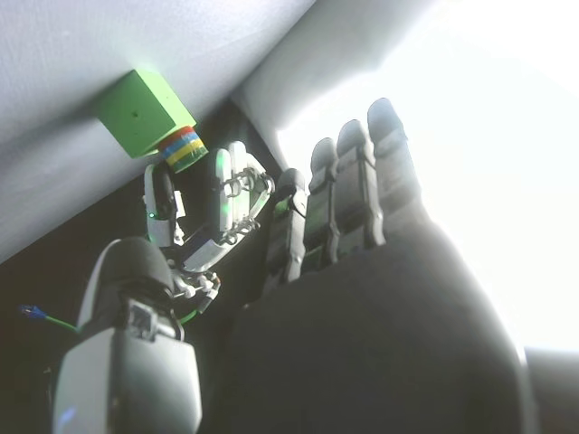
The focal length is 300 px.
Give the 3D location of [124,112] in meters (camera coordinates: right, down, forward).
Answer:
(-0.189, -0.121, 0.302)

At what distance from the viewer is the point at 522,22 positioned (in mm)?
389

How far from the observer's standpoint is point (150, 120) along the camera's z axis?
11.82 inches

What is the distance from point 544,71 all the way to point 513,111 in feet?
0.198

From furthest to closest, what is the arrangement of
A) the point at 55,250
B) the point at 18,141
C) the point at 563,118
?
1. the point at 55,250
2. the point at 563,118
3. the point at 18,141

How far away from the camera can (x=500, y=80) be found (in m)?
0.432

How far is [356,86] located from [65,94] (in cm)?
41.6

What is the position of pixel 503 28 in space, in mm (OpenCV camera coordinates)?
(266, -279, 402)

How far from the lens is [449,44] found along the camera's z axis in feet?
1.443

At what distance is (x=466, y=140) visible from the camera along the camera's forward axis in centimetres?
49.5

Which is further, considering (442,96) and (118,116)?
(442,96)

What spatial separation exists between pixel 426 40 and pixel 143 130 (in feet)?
1.380

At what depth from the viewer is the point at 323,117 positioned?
58.7 cm

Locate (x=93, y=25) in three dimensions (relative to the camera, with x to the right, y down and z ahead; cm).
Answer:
(-15.2, -14.4, 20.4)

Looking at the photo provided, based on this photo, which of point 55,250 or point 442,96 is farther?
point 55,250

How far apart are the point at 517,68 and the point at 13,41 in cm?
54.4

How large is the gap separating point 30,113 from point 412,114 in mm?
501

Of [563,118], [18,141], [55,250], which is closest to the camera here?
[18,141]

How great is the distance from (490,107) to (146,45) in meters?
0.467

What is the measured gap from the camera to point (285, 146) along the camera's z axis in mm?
675

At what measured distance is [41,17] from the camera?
0.553ft

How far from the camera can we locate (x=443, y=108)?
487 millimetres

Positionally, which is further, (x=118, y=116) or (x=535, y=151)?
(x=535, y=151)
